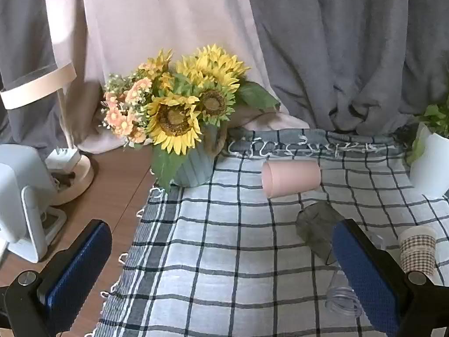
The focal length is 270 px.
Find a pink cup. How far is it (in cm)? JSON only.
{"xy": [281, 176], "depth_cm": 49.8}
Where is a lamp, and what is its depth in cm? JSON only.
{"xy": [50, 79], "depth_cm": 41.3}
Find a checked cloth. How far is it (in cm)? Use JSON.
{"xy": [215, 321], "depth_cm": 31.6}
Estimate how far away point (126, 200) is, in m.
0.545
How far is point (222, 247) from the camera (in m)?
0.429
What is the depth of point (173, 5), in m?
0.516
